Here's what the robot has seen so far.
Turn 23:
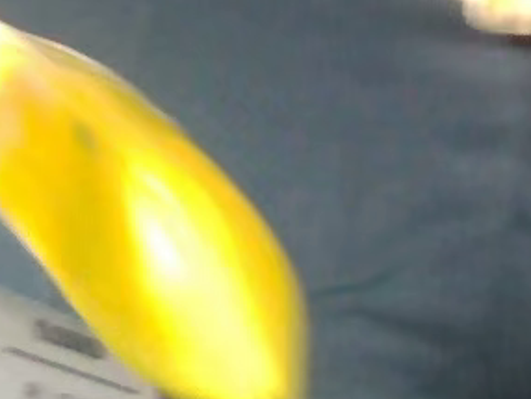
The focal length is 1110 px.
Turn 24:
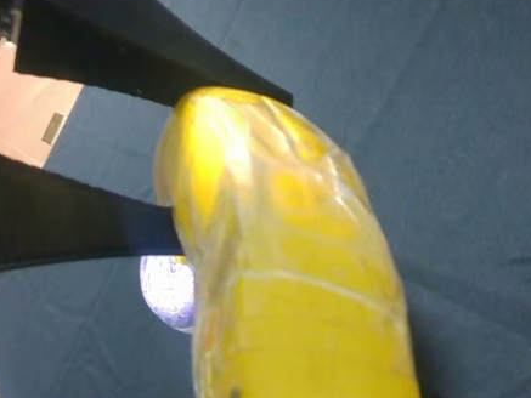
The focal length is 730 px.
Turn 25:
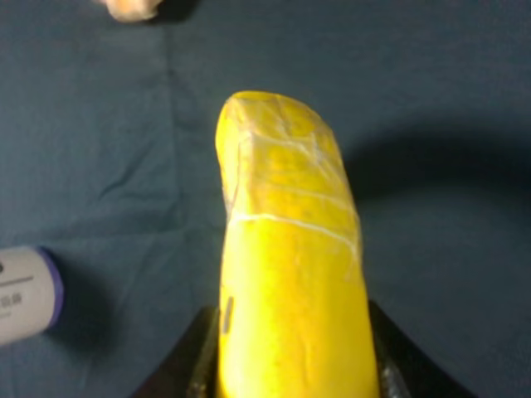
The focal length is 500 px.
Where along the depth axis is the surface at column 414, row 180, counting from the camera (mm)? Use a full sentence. The distance from the camera to the surface at column 414, row 180 is 243 millimetres.
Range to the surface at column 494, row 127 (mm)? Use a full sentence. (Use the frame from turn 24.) Seen from the camera, the surface at column 494, row 127 lies at a depth of 384 millimetres.
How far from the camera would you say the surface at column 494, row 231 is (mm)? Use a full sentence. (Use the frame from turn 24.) The camera is separated from the surface at column 494, row 231 by 358 millimetres.
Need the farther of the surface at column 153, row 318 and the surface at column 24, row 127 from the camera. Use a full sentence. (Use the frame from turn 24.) For the surface at column 153, row 318 versus the surface at column 24, row 127, the deeper object is the surface at column 24, row 127.
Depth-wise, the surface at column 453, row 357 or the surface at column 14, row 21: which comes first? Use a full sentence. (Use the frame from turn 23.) Weighing the surface at column 453, row 357 against the surface at column 14, row 21 for camera distance, the nearer is the surface at column 453, row 357.
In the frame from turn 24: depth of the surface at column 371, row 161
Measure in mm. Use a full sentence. The depth of the surface at column 371, row 161 is 436 millimetres.
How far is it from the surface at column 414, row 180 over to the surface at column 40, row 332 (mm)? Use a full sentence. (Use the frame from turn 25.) A straight line from the surface at column 414, row 180 to the surface at column 40, row 332 would be 298 millimetres long.
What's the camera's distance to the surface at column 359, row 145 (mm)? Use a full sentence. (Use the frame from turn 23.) The surface at column 359, row 145 lies at roughly 439 millimetres from the camera.
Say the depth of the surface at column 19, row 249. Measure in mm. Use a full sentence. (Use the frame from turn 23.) The surface at column 19, row 249 has a depth from the camera of 532 millimetres.
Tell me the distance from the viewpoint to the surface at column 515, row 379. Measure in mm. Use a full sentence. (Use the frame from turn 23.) The estimated depth of the surface at column 515, row 379 from the camera is 370 millimetres.
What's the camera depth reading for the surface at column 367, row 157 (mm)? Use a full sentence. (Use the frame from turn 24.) The camera sees the surface at column 367, row 157 at a depth of 440 millimetres.
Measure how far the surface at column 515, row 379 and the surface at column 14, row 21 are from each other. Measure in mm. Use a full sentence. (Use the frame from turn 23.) The actual distance between the surface at column 515, row 379 and the surface at column 14, row 21 is close to 349 millimetres.
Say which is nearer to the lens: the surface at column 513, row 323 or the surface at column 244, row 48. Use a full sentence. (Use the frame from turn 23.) The nearer to the camera, of the surface at column 513, row 323 and the surface at column 244, row 48, is the surface at column 513, row 323.
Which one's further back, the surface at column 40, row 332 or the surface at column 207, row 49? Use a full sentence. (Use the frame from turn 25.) Comparing how far the surface at column 40, row 332 and the surface at column 207, row 49 are from the camera, the farther is the surface at column 40, row 332.
